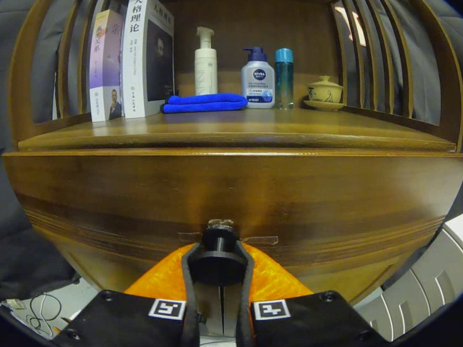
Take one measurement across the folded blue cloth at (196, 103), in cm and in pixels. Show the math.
Physical size ≈ 13.1 cm
Edge pixels: (163, 105), (247, 101)
Apparent size = √((247 - 163)² + (105 - 101)²) = 84 px
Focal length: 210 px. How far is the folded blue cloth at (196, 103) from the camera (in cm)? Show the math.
Distance = focal length × physical size / apparent size = 210 × 13.1 / 84 = 32.8 cm
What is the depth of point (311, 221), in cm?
13.7
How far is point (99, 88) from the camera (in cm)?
25.4
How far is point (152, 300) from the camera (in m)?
0.064
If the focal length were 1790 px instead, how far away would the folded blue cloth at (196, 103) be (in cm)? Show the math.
Distance = focal length × physical size / apparent size = 1790 × 13.1 / 84 = 279.2 cm
